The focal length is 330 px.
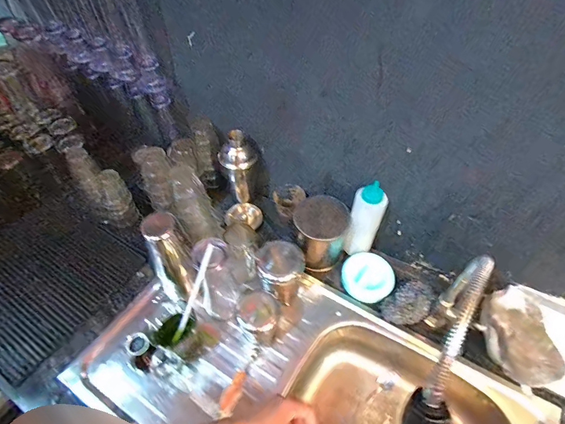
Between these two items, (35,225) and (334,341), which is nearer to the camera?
(334,341)

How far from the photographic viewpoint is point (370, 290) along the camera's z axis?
2.187 ft

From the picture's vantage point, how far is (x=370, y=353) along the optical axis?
2.326ft

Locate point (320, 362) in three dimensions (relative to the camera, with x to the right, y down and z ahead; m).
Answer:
(0.078, 0.308, 0.682)

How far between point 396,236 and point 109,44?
0.75 metres

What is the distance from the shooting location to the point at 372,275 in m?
0.68

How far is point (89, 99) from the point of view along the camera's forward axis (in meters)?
0.93

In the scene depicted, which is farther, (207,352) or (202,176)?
(202,176)

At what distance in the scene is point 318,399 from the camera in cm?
66.5

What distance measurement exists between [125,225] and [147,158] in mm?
202

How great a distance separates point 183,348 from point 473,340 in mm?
577

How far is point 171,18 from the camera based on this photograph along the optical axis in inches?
25.62

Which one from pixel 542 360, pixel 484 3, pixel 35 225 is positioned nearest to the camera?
pixel 484 3

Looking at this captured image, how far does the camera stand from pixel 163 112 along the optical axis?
2.571ft

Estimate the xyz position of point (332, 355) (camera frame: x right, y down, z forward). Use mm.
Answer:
(105, 300, 698)

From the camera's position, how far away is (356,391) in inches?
26.68

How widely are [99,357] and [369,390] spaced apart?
0.52 metres

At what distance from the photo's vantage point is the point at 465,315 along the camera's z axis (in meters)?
0.35

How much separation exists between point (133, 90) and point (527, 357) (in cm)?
92.5

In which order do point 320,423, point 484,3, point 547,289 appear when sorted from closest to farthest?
point 484,3, point 547,289, point 320,423

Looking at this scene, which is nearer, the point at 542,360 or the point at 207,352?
the point at 542,360

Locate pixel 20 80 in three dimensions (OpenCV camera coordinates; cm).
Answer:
(-63.1, -31.8, 81.7)

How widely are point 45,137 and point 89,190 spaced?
195 mm
